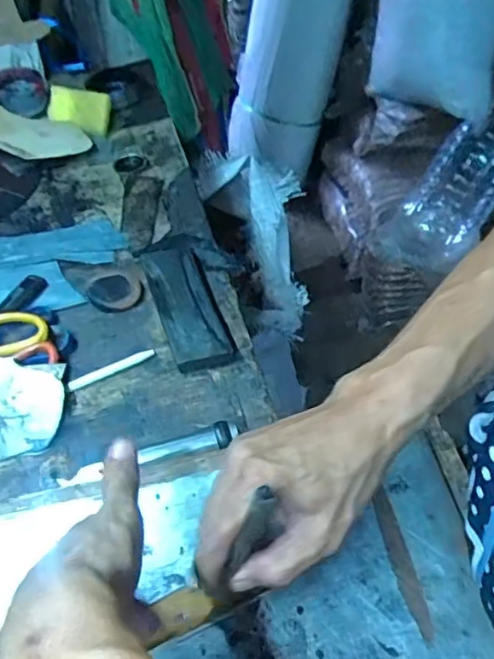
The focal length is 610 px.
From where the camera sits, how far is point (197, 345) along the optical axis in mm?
547

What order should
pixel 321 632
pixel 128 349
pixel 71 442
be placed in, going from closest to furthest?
pixel 321 632, pixel 71 442, pixel 128 349

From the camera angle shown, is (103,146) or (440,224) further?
(440,224)

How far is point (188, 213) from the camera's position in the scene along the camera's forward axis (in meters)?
0.730

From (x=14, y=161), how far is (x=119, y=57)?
0.404 meters

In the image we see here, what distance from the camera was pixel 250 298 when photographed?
945 millimetres

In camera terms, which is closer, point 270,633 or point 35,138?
point 270,633

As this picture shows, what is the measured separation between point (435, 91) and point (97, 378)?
1515 mm

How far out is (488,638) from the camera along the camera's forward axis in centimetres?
35.9

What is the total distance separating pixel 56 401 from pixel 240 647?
25.0cm

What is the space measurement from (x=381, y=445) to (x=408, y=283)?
1400mm

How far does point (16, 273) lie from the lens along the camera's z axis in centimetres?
63.7

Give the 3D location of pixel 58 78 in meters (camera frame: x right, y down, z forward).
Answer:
(-0.274, -0.362, 0.915)

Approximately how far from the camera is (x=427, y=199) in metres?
1.608

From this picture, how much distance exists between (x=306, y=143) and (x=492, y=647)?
190.8cm

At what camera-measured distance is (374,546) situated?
0.397m

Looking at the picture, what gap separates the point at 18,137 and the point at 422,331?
2.008 ft

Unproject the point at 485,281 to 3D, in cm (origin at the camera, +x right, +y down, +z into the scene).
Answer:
(14.1, -2.8, 37.3)

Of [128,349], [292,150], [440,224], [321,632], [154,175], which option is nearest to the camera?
[321,632]

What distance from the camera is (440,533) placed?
40.2 centimetres

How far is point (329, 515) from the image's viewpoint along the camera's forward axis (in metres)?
0.320

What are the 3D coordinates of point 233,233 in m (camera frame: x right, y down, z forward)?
(-0.025, -0.165, 1.086)

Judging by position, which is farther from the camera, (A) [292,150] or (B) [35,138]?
(A) [292,150]
